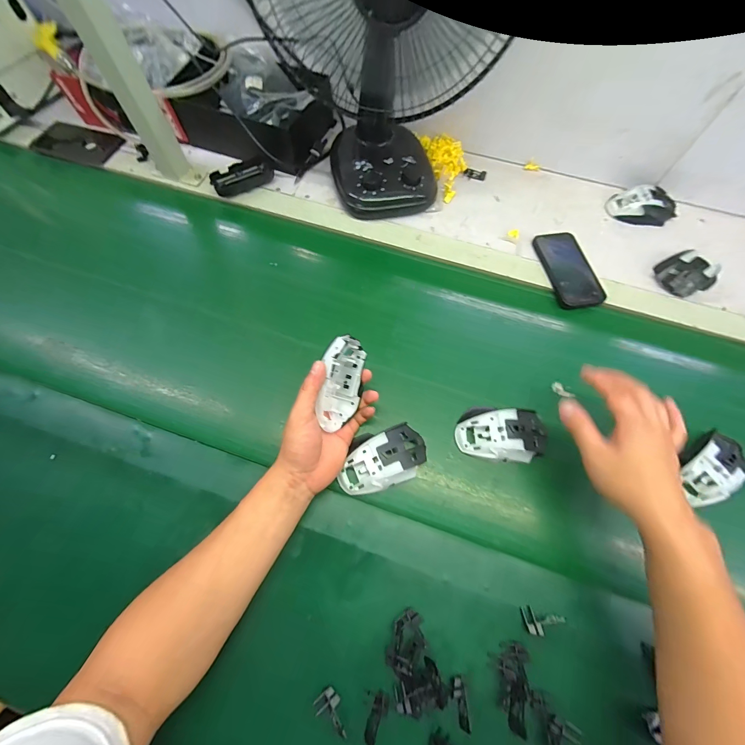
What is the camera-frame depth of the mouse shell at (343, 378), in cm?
41.8
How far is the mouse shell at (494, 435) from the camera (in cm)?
45.0
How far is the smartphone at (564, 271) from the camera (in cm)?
56.4
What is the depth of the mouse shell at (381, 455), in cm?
43.3
